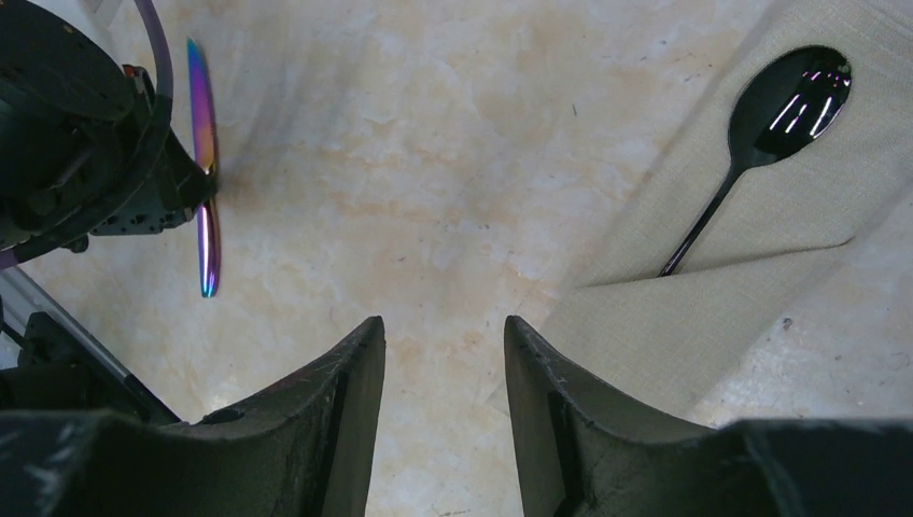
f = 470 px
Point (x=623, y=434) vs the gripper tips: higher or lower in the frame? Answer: Point (x=623, y=434) is lower in the frame.
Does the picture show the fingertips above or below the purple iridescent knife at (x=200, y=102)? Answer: In the picture, the fingertips are below the purple iridescent knife at (x=200, y=102).
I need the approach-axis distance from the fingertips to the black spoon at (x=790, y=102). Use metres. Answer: Estimated 0.111 m.
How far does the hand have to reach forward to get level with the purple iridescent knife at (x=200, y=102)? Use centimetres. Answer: 27.0 cm from the fingertips.
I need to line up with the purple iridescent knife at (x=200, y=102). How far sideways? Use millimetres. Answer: Approximately 209 mm left.
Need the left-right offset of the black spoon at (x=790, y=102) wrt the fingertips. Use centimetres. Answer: 15.7 cm right, roughly.
